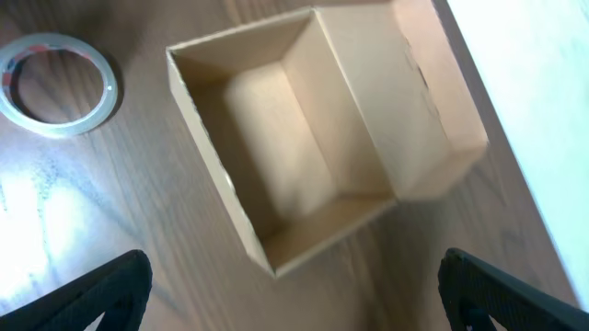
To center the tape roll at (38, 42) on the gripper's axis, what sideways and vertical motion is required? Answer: Slide 239 mm left and 60 mm up.
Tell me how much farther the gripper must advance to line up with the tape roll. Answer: Roughly 226 mm ahead of the tips.
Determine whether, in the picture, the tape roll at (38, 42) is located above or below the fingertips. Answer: The tape roll at (38, 42) appears above the fingertips in the picture.
